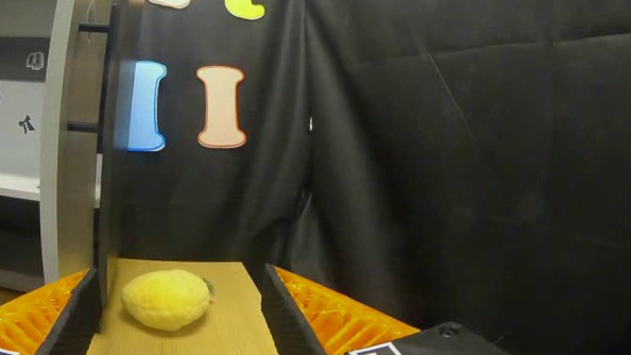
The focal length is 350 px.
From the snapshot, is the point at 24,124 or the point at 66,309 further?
the point at 24,124

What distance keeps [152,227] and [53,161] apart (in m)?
0.819

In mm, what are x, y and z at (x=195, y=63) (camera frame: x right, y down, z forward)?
(-360, -407, 952)

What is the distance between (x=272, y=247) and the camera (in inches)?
45.86

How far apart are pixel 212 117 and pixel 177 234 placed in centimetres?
44.1

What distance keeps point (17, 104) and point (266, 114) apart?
0.770 m

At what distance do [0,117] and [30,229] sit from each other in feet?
1.076

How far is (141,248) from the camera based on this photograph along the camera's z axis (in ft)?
3.101

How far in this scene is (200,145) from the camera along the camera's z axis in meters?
0.994

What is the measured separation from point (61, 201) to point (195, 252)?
86.3 cm

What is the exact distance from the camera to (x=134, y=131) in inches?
30.70

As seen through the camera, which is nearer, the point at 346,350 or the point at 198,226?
the point at 346,350

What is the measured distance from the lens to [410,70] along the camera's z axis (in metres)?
0.800

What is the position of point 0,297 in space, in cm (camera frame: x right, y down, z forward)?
(-59.7, 33.2, 43.6)

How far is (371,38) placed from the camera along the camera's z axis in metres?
0.899

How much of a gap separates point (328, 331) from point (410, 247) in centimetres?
75.3

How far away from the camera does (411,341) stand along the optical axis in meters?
0.097

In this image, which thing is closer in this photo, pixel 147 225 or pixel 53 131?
pixel 53 131

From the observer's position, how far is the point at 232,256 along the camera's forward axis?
3.642 feet

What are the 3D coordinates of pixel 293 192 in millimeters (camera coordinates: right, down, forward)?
(-72, 58, 1153)

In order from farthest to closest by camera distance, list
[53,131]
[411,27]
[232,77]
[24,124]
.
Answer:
[232,77] > [411,27] > [24,124] > [53,131]

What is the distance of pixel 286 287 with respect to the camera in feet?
0.464

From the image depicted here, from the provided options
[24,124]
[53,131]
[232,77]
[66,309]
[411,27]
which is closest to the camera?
[66,309]
